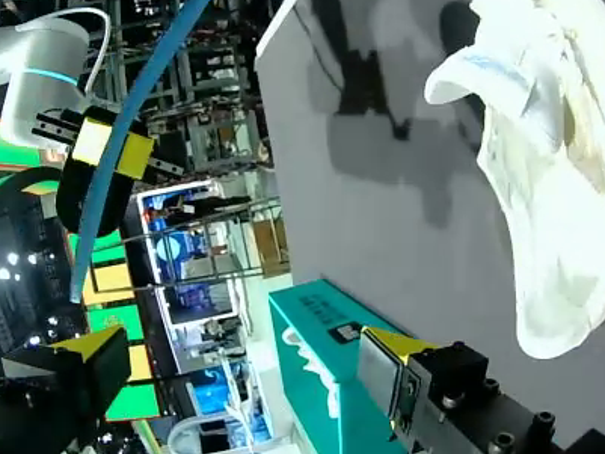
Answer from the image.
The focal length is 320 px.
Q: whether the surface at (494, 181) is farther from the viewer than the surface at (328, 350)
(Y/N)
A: N
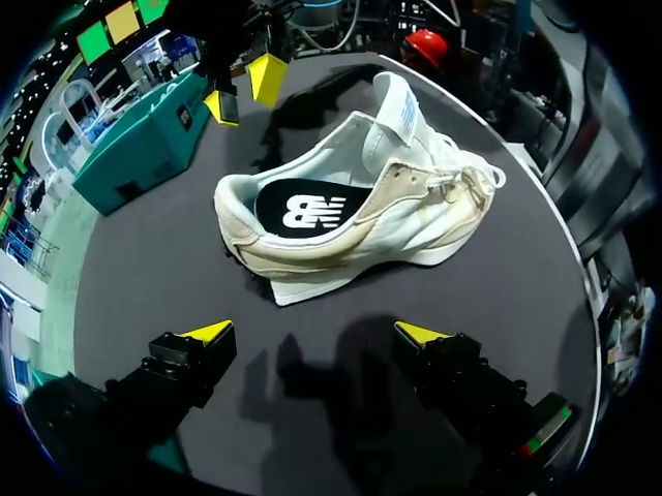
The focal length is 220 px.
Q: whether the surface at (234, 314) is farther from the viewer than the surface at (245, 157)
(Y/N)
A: N
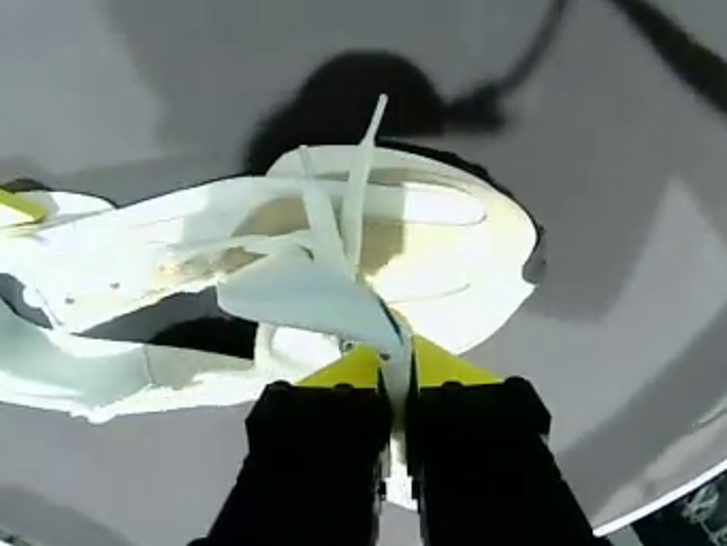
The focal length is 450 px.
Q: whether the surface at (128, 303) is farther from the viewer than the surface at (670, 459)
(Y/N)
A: N
